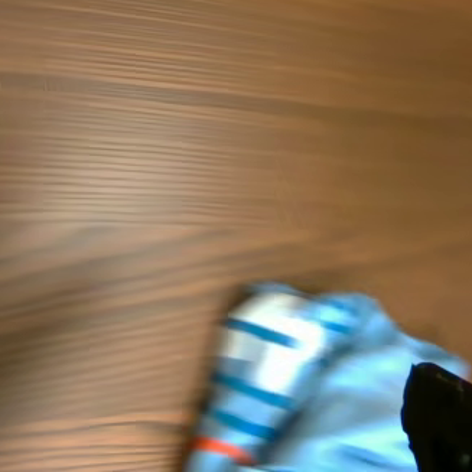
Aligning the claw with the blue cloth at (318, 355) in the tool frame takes 0.08 m right and 0.14 m down.
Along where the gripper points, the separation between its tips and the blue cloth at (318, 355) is 0.15 m.
